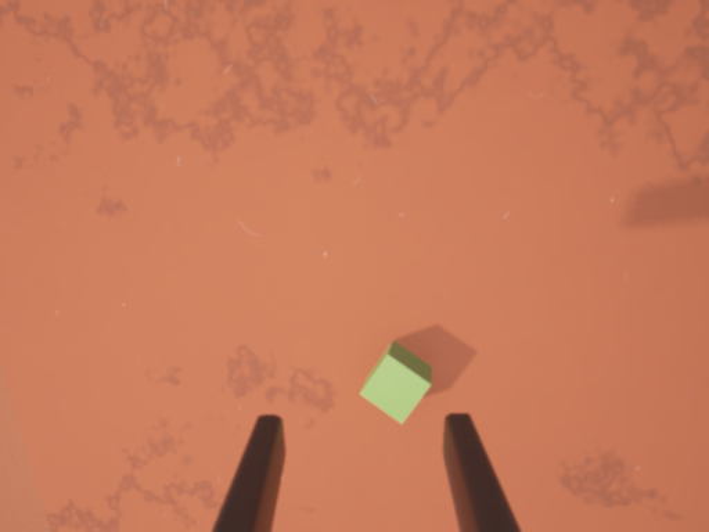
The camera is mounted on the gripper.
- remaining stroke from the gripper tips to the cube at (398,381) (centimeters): 9.6
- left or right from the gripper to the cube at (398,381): right
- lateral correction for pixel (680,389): right
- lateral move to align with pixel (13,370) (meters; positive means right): -0.238
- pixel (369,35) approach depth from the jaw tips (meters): 0.170
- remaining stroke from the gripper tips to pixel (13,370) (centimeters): 16.3
